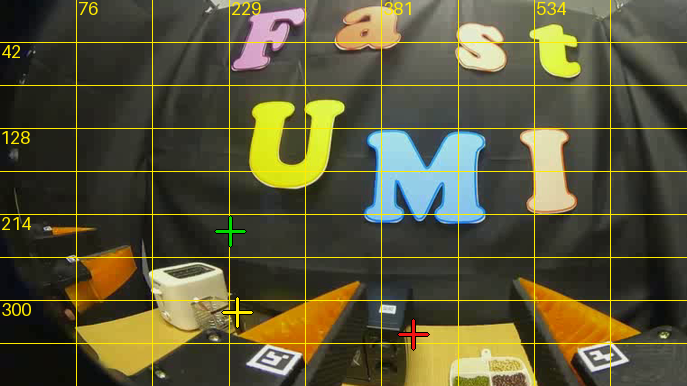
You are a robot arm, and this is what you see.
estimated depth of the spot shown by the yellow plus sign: 480 mm
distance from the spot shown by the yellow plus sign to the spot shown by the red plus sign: 470 mm
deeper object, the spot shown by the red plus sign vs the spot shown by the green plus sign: the spot shown by the green plus sign
